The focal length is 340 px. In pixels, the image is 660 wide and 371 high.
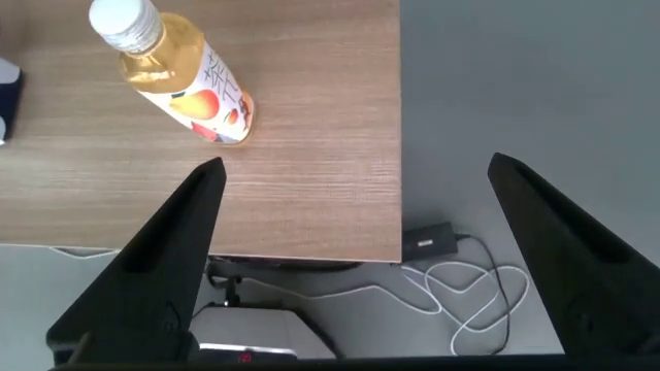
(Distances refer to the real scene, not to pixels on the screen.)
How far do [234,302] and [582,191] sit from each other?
3.666 ft

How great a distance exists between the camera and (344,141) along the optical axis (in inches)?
14.68

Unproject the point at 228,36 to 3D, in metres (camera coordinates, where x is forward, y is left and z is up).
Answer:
(0.430, 0.129, 0.190)

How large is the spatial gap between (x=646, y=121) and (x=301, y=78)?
1.215 m

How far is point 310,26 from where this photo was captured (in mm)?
418

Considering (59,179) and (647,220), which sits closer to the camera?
(59,179)

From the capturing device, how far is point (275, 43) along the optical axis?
1.370 ft

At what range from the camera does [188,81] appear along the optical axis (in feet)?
0.878

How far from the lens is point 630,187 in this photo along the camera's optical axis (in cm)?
99.4

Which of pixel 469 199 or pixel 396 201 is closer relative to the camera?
pixel 396 201

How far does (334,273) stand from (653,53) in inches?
50.02

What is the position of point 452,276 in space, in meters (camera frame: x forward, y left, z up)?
(0.978, -0.364, -0.274)

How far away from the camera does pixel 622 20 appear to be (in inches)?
44.76

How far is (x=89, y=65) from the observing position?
0.450m

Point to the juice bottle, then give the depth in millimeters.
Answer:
(182, 76), 261 millimeters

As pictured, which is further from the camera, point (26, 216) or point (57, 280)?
point (57, 280)

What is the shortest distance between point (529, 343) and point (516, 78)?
0.826 meters

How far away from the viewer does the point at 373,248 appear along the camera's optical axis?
34.2cm
